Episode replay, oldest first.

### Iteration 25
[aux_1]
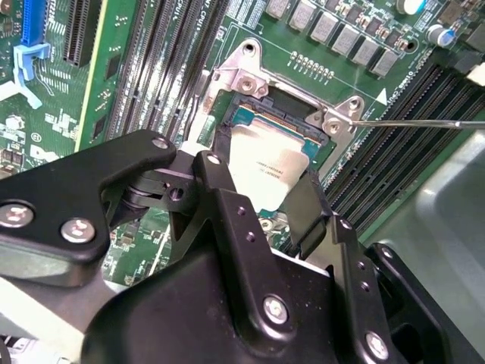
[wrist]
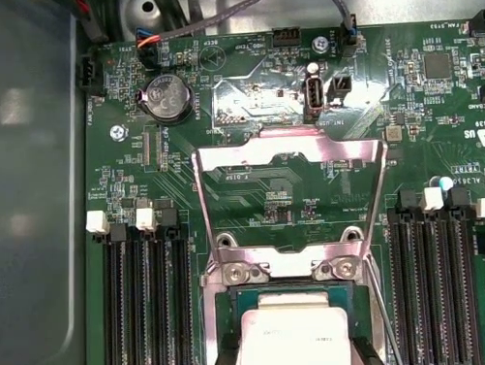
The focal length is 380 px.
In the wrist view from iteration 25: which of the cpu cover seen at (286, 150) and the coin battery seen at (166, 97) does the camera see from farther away the coin battery

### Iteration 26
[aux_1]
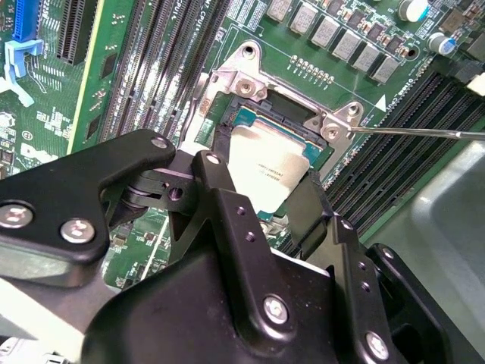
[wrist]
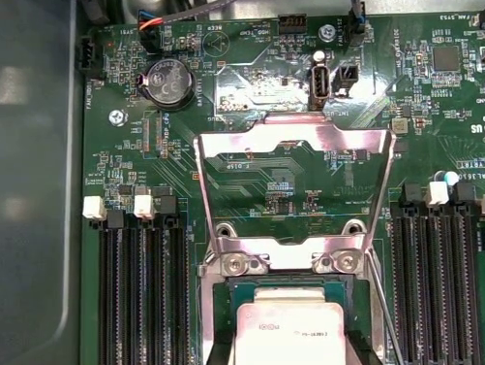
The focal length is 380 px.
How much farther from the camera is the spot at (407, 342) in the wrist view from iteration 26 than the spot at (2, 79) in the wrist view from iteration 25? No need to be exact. 2 cm
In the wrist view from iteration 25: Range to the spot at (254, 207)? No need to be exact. 17 cm
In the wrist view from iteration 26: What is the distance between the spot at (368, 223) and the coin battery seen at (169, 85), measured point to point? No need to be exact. 10 cm
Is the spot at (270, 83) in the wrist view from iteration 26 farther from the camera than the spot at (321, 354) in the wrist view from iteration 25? yes
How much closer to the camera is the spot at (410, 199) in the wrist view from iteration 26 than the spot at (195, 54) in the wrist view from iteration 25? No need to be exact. 3 cm
